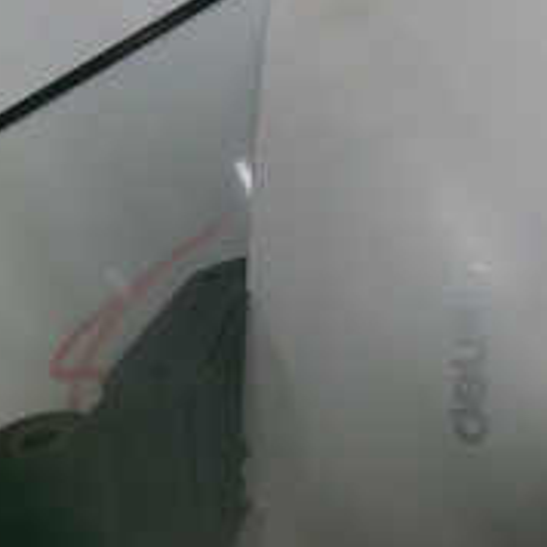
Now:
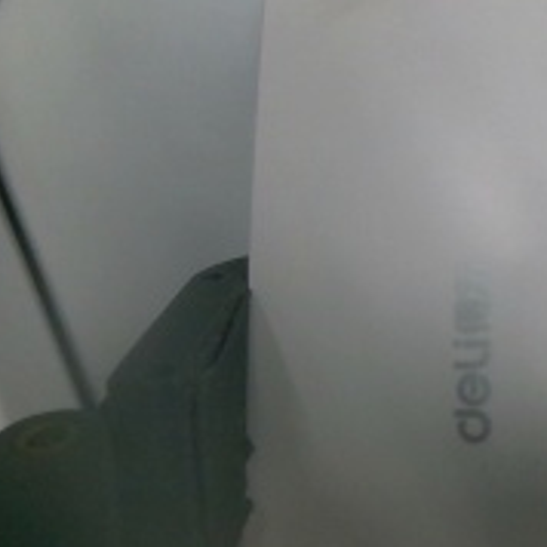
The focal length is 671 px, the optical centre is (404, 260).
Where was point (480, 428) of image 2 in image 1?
moved
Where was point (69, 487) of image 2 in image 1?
on the gripper
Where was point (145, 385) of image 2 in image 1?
on the gripper
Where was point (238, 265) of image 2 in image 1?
on the gripper
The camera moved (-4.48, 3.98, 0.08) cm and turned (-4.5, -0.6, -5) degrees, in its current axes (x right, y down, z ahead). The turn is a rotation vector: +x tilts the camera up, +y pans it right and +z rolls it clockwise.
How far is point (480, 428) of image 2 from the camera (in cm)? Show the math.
In image 1: it moved, so can't triangulate
Estimated depth ~ 8.2 cm
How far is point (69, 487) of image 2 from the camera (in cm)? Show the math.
In image 1: it moves with the camera, so can't triangulate
Estimated depth ~ 5.5 cm
